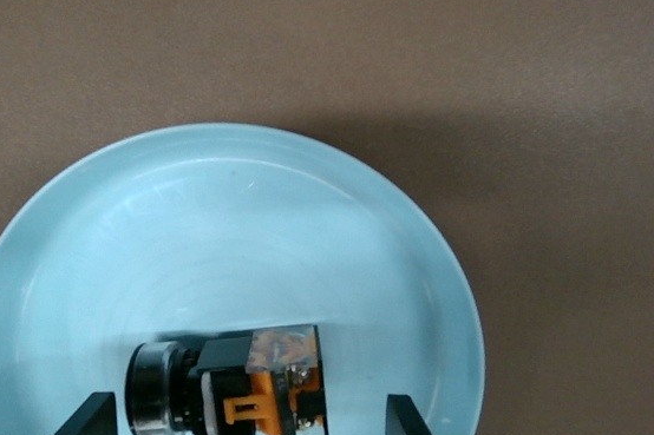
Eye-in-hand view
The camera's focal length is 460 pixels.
Query: Is the blue plate at x=28, y=254 positioned on the left of my jaws?
A) Yes B) No
Result: A
Query: Which way along the image's horizontal axis does the blue plate at x=28, y=254 need to go to meet the orange switch at x=241, y=389? Choose left or right.
A) right B) left
Result: A
Query: As seen in the frame, should the blue plate at x=28, y=254 be carried up or down to reach the orange switch at x=241, y=389?
A) down B) up
Result: A
